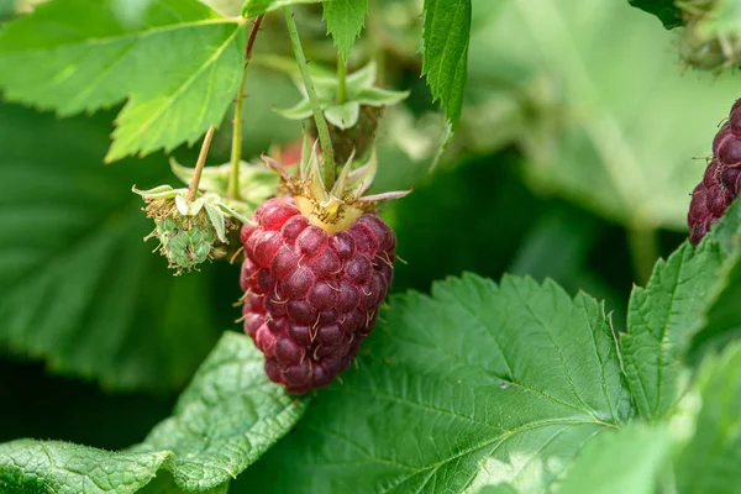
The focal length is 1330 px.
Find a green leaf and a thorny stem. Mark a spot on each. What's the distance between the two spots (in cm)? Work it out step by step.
Green leaf: pixel (667, 326), depth ≈ 17.3 cm
Thorny stem: pixel (238, 117), depth ≈ 18.3 cm
Offset in the image plane ≈ 6.3 cm
Depth offset = 18.3 - 17.3 = 1.0 cm
Distance = sqrt(offset in the image plane^2 + depth offset^2) = sqrt(6.3^2 + 1.0^2) = 6.4 cm
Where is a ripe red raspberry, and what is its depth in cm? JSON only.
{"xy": [313, 292], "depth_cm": 17.3}
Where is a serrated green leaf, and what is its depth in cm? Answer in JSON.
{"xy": [224, 418], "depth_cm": 19.4}
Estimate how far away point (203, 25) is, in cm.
17.2
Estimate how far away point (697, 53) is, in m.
0.160
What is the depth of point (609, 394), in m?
0.178
